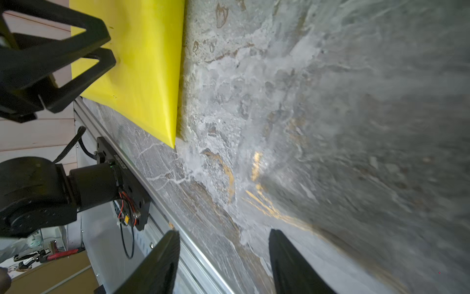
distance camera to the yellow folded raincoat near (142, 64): 16.8 cm.
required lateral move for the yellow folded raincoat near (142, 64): Left.
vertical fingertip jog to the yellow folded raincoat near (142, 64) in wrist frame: 8.2 cm up.
